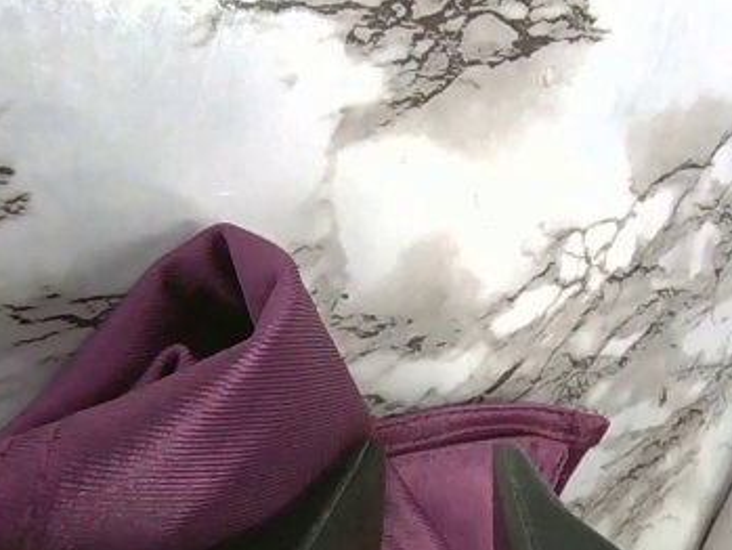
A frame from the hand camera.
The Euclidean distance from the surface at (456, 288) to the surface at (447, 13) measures 5.1 centimeters.
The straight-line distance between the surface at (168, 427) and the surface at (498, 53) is 9.1 centimeters.
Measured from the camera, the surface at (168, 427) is 11.1 centimeters away.
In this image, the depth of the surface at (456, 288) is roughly 16.3 centimeters.
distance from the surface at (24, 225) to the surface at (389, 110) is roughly 6.1 centimeters
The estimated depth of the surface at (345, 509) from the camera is 10.9 centimeters.
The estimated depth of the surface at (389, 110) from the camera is 14.1 centimeters.
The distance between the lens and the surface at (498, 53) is 15.5 centimeters.
